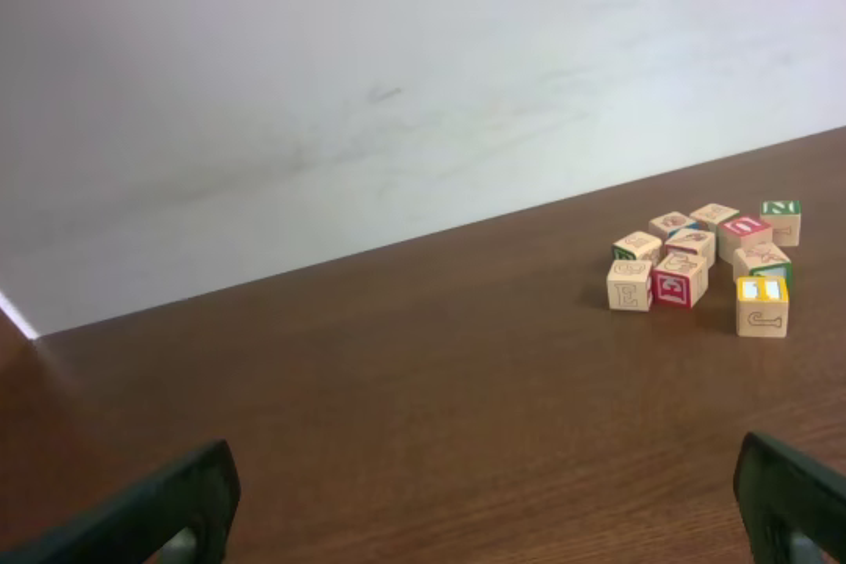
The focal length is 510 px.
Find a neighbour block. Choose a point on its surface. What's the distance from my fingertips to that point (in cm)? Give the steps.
Where the fingertips would meet: at (485, 463), depth ≈ 9.5 cm
Neighbour block: at (762, 290), depth ≈ 34.2 cm
Forward = object depth - fingertip depth = 34.2 - 9.5 = 24.7 cm
Right of the fingertips ≈ 18.4 cm
Down from the fingertips ≈ -2.9 cm
Straight-line distance = sqrt(forward^2 + right^2 + down^2) = sqrt(24.7^2 + 18.4^2 + (-2.9)^2) = 30.9 cm
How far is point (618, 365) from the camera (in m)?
0.356
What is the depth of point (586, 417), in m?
0.323
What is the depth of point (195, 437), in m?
0.393
